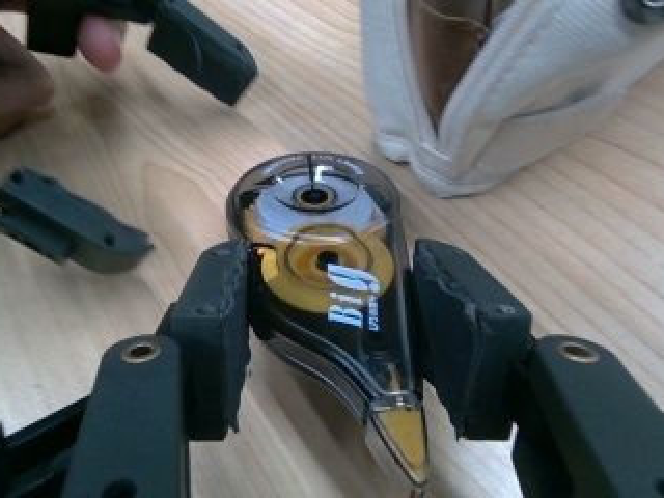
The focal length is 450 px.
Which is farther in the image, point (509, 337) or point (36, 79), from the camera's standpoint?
point (36, 79)

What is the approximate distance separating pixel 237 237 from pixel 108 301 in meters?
0.066

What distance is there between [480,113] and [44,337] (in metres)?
0.137

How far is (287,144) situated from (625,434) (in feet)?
0.454

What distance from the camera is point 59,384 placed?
121 mm

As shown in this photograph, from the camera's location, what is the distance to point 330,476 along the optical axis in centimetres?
10.5

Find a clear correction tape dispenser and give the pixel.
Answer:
(326, 272)

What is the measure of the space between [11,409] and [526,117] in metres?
0.159

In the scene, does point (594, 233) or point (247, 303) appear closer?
point (247, 303)

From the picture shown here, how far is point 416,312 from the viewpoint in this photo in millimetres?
89

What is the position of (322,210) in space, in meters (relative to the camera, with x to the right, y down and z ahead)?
(-0.002, -0.008, 0.099)

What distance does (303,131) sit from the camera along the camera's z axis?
0.561ft

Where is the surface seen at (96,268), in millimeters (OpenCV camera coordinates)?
(-67, 6, 121)

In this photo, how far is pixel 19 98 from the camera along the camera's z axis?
0.530 ft

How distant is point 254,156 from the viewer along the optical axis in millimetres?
166

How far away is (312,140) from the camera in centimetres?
16.8

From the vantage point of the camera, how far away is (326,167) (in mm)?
108

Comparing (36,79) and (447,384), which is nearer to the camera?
(447,384)
